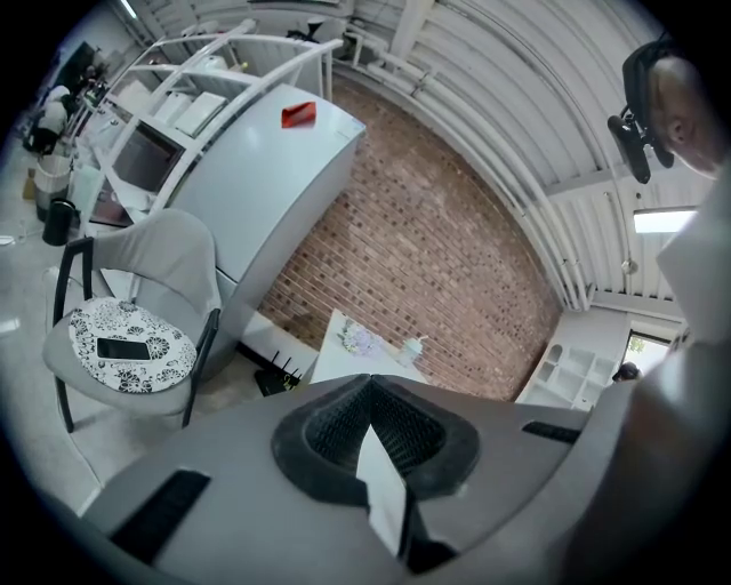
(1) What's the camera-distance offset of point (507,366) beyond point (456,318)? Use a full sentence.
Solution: The distance from the camera to point (507,366) exceeds that to point (456,318) by 0.8 feet.
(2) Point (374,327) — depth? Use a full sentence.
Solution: The z-distance from the camera to point (374,327) is 4.4 feet.
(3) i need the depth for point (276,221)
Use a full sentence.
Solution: From the lens, point (276,221) is about 1.9 feet away.
